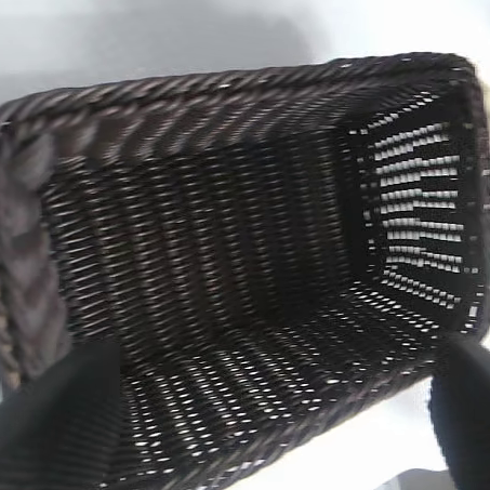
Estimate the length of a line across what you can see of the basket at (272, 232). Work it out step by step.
Real span ~ 19.2 cm
Edges: (212, 73), (259, 467)
Apparent span = sqrt((259 - 212)**2 + (467 - 73)**2) = 397 px
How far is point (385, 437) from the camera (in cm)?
47.6
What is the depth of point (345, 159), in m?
0.413
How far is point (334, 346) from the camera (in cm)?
35.3
